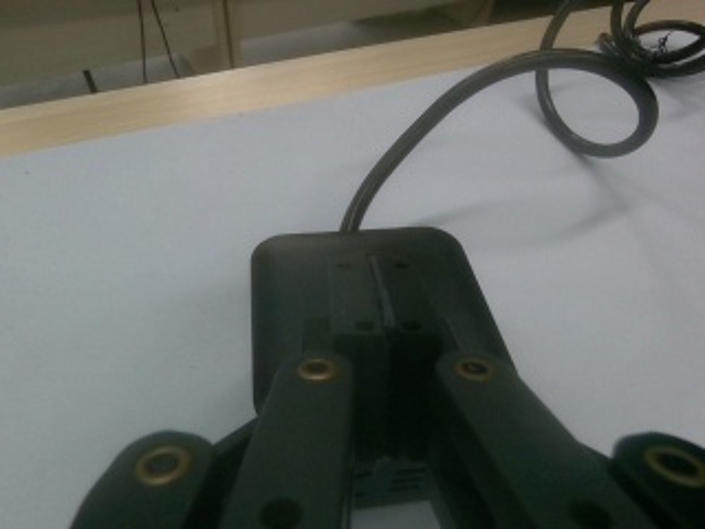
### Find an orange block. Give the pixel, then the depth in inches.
No orange block in view, so I can't say.

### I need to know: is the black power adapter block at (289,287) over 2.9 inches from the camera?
Yes.

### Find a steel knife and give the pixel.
I can't spot any steel knife.

